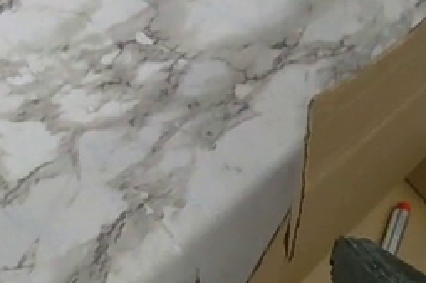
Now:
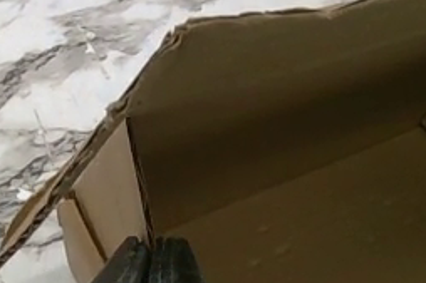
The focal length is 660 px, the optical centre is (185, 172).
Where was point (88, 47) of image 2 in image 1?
[146, 208]
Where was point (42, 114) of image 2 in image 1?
out of view
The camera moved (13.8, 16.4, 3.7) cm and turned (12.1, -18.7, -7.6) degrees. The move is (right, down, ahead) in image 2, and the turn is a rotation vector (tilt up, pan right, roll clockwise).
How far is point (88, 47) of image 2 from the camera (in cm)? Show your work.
Same point in image 1: (146, 208)
Lens distortion: small
With the camera's turn undone = (146, 208) rotated by (-12.1, 18.7, 7.6) degrees = (354, 365)
Shift in y = 365 - 47 = 318 px
Pixels from centre = 365 - 172 = 193 px
Depth = (focal length * move down - pixels from centre * move ahead) / shift = (660 * 16.4 - 193 * 3.7) / 318 = (10824 - 714.1) / 318 = 10109.9 / 318 = 31.8 cm
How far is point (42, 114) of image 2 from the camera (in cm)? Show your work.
Same point in image 1: out of view, so can't triangulate
Estimated depth ≈ 29.1 cm
